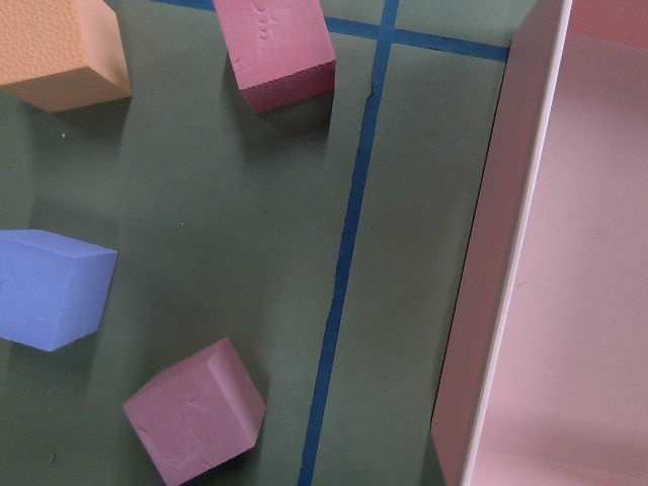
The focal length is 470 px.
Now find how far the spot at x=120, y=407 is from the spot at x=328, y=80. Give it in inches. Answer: Around 10.8 inches
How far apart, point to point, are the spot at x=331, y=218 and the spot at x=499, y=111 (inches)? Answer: Around 5.4 inches
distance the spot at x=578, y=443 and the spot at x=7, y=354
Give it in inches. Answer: Around 16.5 inches
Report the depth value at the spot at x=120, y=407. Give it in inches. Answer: Around 13.4 inches
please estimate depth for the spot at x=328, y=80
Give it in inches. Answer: Around 12.0 inches
